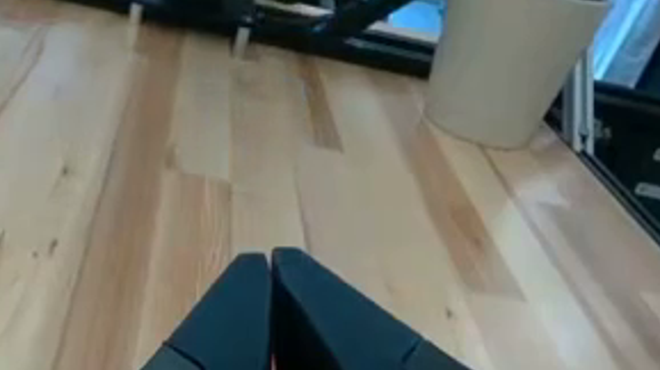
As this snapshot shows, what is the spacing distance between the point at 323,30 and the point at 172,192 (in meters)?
0.361

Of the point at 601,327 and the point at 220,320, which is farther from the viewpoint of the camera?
the point at 601,327

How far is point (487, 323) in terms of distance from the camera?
1.399 ft

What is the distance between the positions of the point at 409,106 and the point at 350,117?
0.288ft

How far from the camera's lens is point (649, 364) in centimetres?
44.0

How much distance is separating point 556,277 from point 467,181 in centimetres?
11.9

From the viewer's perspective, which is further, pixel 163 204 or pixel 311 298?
pixel 163 204

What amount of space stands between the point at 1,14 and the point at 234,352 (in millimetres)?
634

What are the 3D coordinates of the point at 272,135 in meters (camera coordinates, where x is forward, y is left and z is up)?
(0.561, 0.045, 0.037)

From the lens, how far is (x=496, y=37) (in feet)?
2.057

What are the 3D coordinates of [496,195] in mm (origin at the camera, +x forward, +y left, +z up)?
(581, -120, -7)

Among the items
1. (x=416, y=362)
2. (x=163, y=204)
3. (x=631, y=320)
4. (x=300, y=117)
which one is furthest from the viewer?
(x=300, y=117)

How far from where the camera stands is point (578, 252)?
0.539m

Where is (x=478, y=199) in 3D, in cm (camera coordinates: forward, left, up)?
(56.7, -10.4, -1.0)

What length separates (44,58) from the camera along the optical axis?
56.2cm

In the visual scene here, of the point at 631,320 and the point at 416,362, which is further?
the point at 631,320

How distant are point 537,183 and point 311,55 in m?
0.259

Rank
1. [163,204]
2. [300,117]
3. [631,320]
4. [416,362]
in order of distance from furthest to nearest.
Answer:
[300,117], [631,320], [163,204], [416,362]

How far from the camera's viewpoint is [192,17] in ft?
2.345

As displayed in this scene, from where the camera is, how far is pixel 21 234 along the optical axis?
1.186ft

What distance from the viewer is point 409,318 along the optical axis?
40.7 cm

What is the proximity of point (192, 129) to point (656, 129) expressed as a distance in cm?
59.9

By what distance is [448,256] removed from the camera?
1.567 feet
